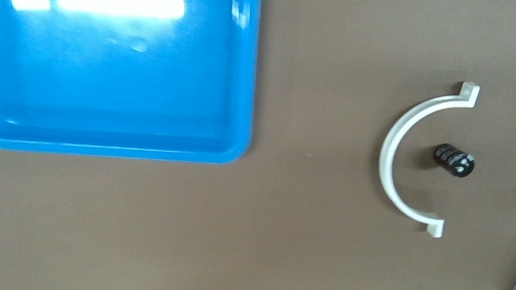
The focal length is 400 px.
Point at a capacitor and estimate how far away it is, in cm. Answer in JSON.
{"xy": [452, 158], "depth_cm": 46.3}
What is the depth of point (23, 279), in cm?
56.9
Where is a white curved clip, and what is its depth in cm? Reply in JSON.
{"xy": [465, 100], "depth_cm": 46.1}
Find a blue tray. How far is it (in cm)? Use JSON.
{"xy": [108, 29], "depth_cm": 45.8}
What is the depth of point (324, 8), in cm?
45.0
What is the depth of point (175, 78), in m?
0.47
